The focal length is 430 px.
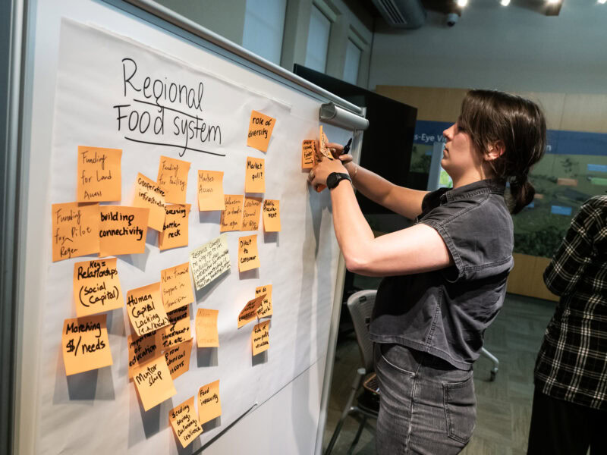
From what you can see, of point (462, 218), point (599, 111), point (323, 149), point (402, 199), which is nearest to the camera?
point (462, 218)

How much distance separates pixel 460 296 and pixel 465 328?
85 mm

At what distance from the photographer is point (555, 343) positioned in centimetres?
145

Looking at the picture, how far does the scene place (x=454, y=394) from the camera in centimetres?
103

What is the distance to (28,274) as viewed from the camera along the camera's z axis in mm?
547

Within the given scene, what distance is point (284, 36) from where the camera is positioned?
448 centimetres

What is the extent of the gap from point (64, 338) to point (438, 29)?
6713mm

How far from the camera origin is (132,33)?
63cm

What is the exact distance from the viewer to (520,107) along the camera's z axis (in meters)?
1.03

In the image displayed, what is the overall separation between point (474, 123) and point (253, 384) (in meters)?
0.84

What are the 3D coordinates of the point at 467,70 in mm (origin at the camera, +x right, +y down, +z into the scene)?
(2299, -2203, 6074)

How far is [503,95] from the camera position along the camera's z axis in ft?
3.44

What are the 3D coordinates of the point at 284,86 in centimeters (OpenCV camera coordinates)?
(-4, -32, 100)

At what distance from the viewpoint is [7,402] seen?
56cm

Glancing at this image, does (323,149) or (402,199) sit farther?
(402,199)

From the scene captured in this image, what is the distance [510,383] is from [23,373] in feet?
10.8

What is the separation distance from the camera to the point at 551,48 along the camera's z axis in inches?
222

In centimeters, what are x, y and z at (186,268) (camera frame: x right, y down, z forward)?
(-21, 8, 79)

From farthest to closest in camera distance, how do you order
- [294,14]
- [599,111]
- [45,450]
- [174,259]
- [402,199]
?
1. [599,111]
2. [294,14]
3. [402,199]
4. [174,259]
5. [45,450]

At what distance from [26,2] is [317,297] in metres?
1.06

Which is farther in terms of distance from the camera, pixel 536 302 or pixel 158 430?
pixel 536 302

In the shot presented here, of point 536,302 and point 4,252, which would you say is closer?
point 4,252

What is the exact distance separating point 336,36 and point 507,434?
484cm
